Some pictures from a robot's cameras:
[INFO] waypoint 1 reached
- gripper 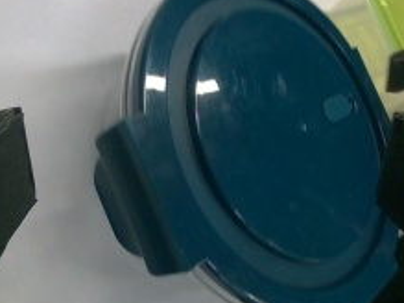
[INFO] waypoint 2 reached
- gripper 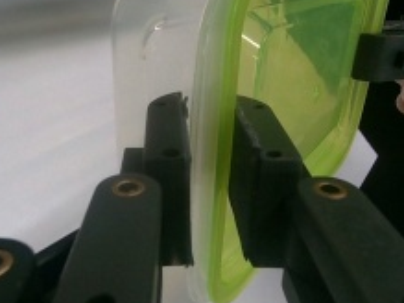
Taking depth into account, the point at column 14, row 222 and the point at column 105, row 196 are 6.2 inches apart.
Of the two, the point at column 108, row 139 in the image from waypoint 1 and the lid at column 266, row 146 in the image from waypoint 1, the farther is the lid at column 266, row 146 in the image from waypoint 1.
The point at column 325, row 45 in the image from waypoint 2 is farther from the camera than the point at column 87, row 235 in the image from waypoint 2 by 5.2 inches.
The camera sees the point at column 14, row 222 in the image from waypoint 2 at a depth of 8.0 inches.
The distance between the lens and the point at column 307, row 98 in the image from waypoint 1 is 6.8 inches.
